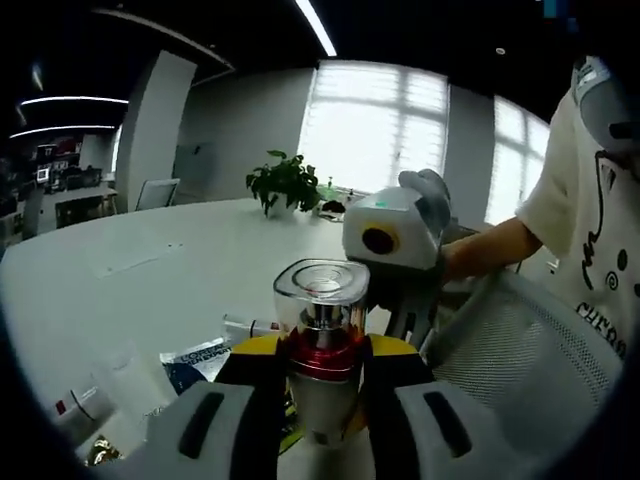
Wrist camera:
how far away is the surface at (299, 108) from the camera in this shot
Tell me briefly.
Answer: About 2.292 meters.
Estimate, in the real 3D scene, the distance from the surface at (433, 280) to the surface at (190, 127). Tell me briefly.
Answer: Straight line: 3.913 meters.
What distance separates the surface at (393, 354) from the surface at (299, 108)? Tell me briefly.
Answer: About 2.809 meters apart.
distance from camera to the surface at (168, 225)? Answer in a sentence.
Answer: I'd estimate 0.609 meters.
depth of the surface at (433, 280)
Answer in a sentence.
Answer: It's roughly 0.150 meters from the lens.
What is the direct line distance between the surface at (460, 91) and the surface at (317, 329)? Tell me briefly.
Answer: Looks like 3.026 meters.
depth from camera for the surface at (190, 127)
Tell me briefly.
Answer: Roughly 2.649 meters from the viewpoint.
